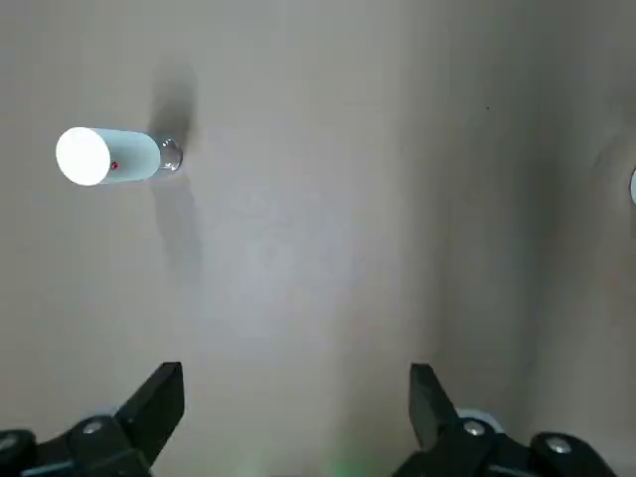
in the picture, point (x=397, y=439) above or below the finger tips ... Below
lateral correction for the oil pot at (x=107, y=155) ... Left
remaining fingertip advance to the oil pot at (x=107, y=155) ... 10 in
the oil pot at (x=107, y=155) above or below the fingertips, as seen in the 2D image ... Above
